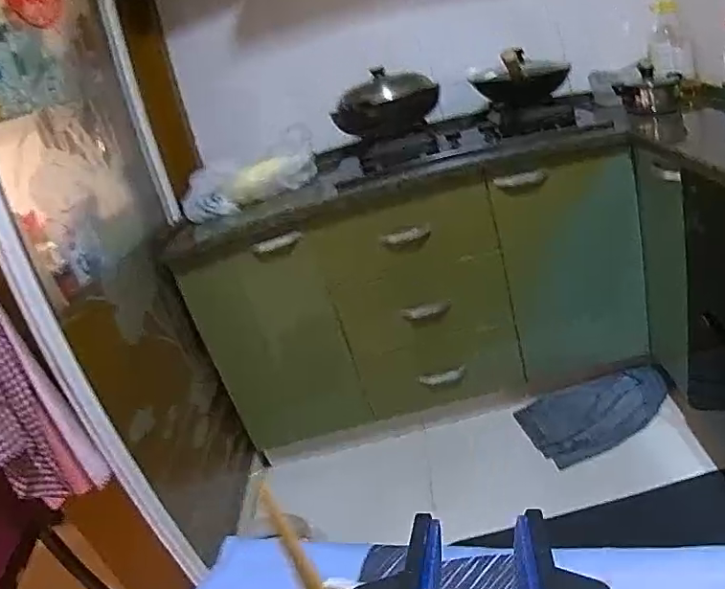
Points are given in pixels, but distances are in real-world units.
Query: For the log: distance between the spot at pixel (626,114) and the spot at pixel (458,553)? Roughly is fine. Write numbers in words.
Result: one hundred fifty-two centimetres
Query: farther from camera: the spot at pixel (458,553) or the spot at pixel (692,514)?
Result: the spot at pixel (692,514)
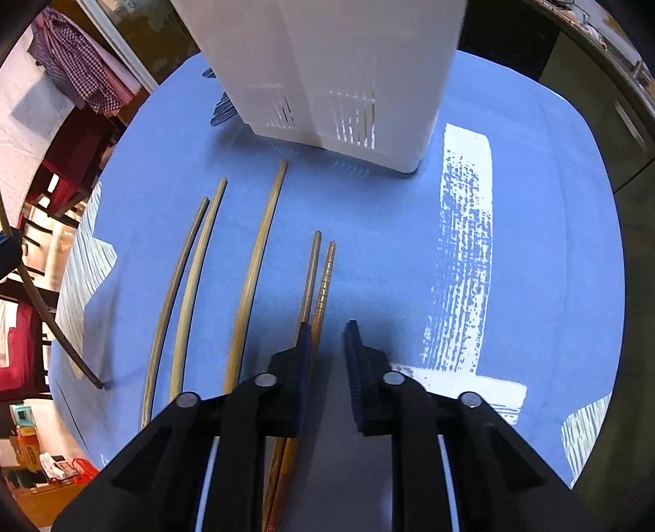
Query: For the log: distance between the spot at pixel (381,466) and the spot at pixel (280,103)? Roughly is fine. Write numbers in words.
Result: twenty-three centimetres
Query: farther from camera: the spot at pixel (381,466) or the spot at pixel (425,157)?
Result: the spot at pixel (425,157)
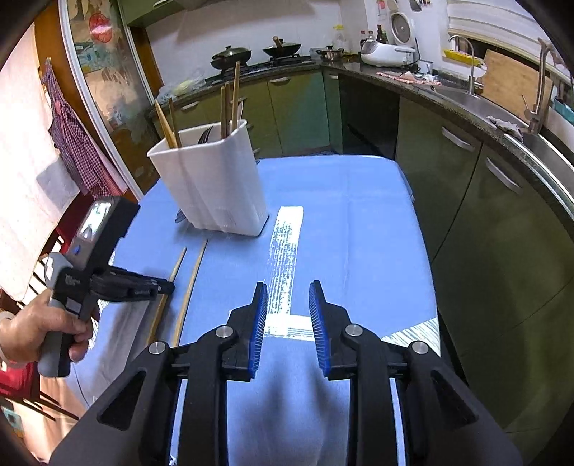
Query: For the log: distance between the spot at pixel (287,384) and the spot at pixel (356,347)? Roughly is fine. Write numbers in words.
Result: sixteen centimetres
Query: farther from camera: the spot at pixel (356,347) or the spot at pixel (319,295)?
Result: the spot at pixel (319,295)
